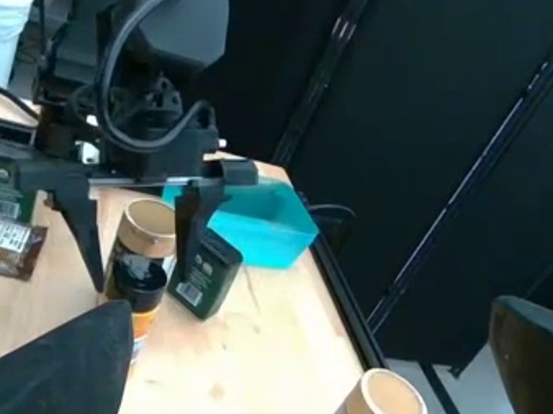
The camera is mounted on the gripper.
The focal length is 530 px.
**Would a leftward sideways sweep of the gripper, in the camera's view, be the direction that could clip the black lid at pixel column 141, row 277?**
Yes.

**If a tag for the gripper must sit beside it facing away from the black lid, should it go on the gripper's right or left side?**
Right.

